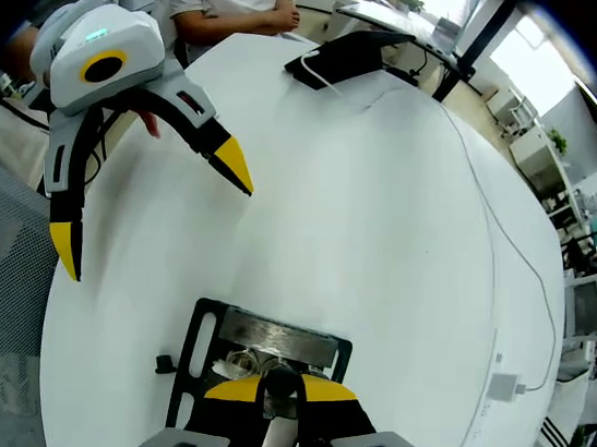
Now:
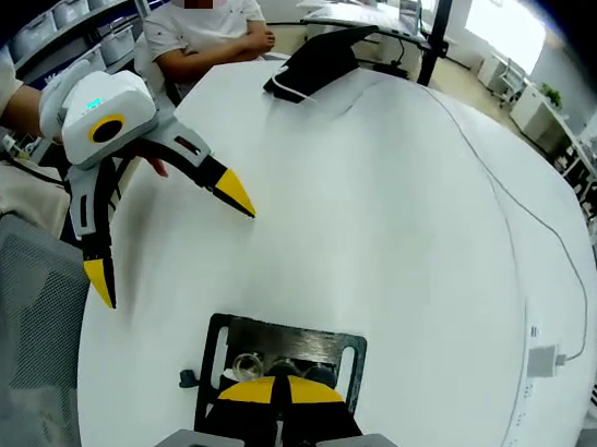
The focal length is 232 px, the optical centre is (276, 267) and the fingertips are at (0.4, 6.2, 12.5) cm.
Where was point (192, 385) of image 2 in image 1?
[168, 372]
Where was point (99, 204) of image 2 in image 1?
[77, 158]
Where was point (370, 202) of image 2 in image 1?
[372, 204]
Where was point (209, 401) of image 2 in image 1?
[185, 390]
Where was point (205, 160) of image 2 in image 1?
[208, 122]
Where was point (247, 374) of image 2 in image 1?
[236, 369]
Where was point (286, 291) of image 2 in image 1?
[276, 283]
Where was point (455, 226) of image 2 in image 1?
[447, 244]
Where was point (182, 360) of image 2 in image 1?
[159, 344]
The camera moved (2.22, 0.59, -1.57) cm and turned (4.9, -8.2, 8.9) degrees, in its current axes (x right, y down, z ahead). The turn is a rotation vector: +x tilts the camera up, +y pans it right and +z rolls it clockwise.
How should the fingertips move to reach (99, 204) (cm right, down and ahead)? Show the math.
Same point in image 1: (77, 158)
Lens distortion: too large to triangulate
Depth by eye ≈ 15.1 cm
Right of the camera ≈ -15.1 cm
Down from the camera ≈ -5.4 cm
From the fingertips = (right, down, depth) − fingertips = (-15.1, -5.4, 15.1) − (0.4, 6.2, 12.5) = (-15.5, -11.6, 2.6) cm
Would the fingertips close on that exact spot? no
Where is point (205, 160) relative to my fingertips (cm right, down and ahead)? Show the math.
Same point in image 1: (208, 122)
Lens distortion: too large to triangulate
Depth by eye ≈ 17.5 cm
Right of the camera ≈ -6.0 cm
Down from the camera ≈ -9.0 cm
From the fingertips = (right, down, depth) − fingertips = (-6.0, -9.0, 17.5) − (0.4, 6.2, 12.5) = (-6.4, -15.2, 5.0) cm
Would the fingertips close on that exact spot? no
